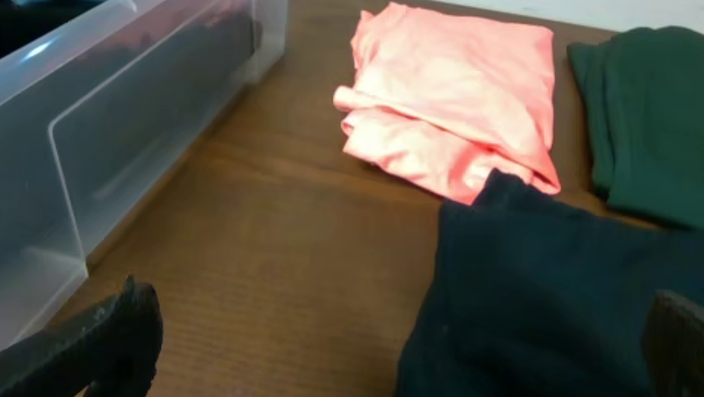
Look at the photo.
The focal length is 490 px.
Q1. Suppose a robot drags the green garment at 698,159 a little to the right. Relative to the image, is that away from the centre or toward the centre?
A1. away from the centre

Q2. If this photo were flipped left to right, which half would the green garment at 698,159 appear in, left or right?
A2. left

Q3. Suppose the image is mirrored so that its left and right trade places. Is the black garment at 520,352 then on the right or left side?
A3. left

